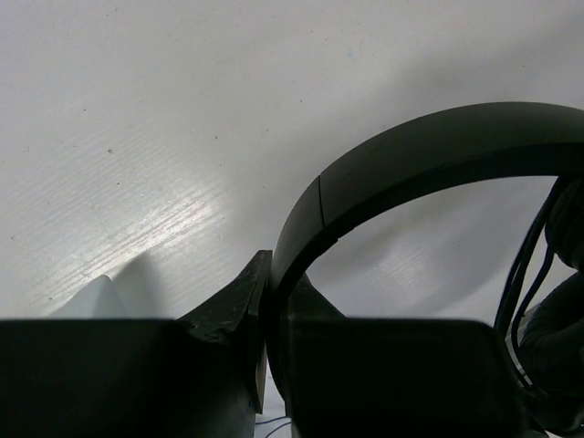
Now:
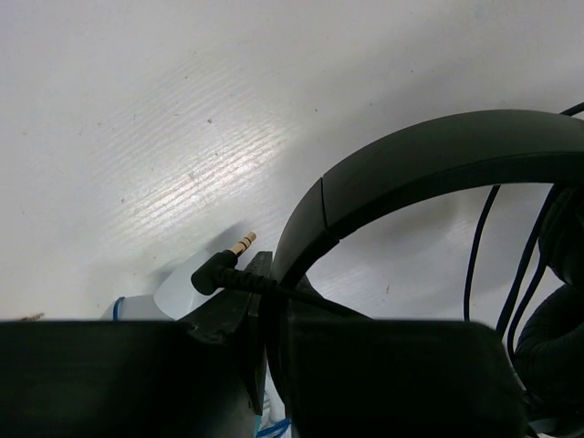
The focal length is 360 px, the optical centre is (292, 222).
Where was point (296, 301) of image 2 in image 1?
on the gripper
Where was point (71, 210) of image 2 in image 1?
out of view
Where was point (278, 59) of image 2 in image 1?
[177, 92]
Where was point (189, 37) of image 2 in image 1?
[87, 73]
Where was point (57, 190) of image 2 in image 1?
out of view
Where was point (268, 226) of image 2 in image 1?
[176, 254]
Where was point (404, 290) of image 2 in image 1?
hidden
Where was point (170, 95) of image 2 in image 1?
[67, 127]
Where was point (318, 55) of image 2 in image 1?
[214, 88]
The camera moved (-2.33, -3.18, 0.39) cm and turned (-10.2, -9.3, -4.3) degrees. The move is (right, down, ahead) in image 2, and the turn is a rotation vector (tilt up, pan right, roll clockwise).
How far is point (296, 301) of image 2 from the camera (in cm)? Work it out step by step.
Same point in image 1: it moves with the camera, so can't triangulate
Depth ≈ 9.2 cm
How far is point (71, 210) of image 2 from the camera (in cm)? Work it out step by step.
Same point in image 1: out of view, so can't triangulate
Depth ≈ 26.5 cm
